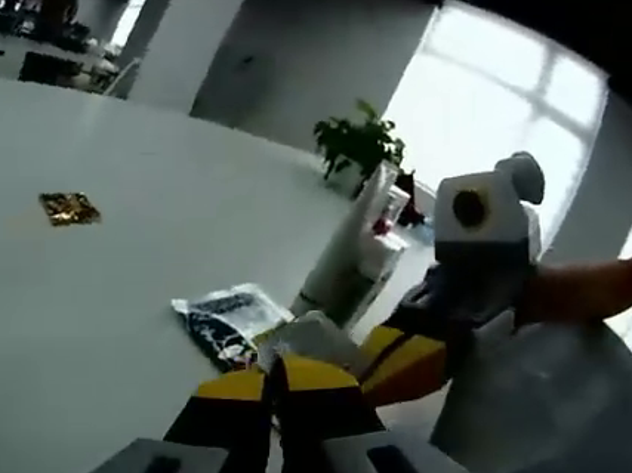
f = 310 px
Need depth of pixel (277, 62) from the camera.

Its depth is about 294 centimetres.

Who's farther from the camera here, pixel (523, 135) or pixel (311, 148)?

Probably pixel (311, 148).

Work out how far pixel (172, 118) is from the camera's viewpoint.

Pixel (172, 118) sits about 92 centimetres away.

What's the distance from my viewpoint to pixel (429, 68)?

235 centimetres or so.

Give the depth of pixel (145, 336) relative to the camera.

Estimated at 21 centimetres.

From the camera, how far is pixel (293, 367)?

Depth: 10 centimetres.

